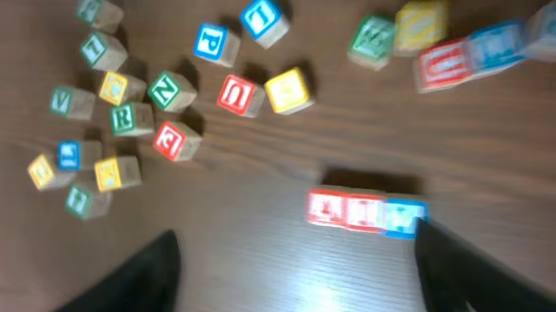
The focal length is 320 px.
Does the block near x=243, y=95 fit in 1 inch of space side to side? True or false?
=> False.
